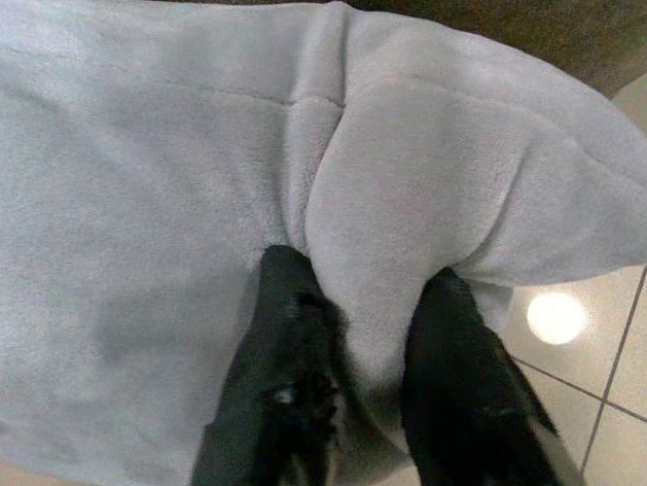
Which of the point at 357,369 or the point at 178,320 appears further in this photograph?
the point at 178,320

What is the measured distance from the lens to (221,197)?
0.305ft

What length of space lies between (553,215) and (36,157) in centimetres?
10.9

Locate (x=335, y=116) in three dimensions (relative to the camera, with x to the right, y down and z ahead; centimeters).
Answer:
(0.3, -2.7, 8.9)

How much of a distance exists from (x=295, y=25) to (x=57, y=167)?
2.53 inches

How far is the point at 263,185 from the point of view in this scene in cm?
9.2

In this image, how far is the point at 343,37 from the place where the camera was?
101 mm

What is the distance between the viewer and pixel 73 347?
88mm

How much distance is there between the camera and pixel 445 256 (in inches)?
3.04

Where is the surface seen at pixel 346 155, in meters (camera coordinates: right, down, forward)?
(0.004, -0.017, 0.080)

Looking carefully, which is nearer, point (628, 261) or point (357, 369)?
point (357, 369)

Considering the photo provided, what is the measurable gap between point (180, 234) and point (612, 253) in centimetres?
9.9

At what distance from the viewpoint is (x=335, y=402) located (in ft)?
0.205

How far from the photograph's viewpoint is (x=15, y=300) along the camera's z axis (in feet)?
0.282

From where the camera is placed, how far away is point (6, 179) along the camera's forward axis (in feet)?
0.283

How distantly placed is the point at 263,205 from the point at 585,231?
71mm

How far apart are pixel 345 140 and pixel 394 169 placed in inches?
0.47

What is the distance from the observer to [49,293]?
8.6 cm

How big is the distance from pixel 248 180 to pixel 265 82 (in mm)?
23

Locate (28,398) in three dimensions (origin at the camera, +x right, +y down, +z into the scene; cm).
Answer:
(-6.5, 3.5, 9.2)
